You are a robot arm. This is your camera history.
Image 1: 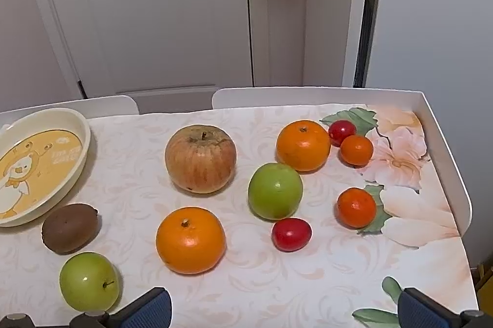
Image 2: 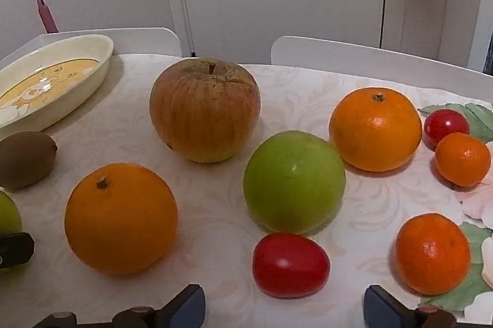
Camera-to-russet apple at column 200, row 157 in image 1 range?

33.9cm

